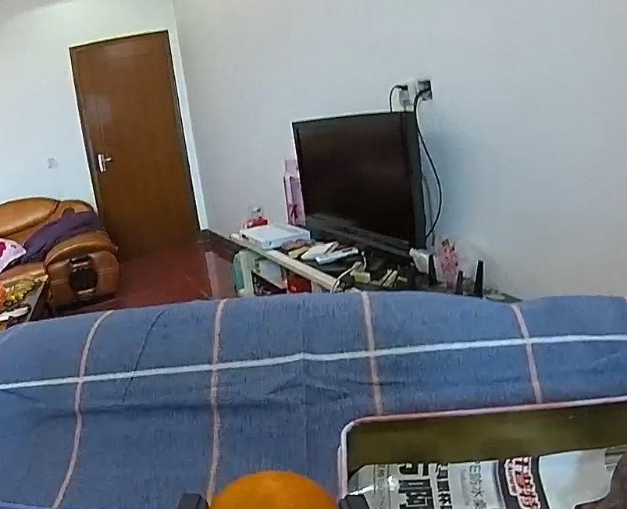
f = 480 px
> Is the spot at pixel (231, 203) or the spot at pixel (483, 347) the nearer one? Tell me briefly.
The spot at pixel (483, 347) is closer to the camera.
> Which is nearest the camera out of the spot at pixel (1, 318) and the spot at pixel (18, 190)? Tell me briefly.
That's the spot at pixel (1, 318).
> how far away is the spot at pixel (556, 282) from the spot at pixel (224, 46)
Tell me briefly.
Roughly 2.70 meters in a straight line.
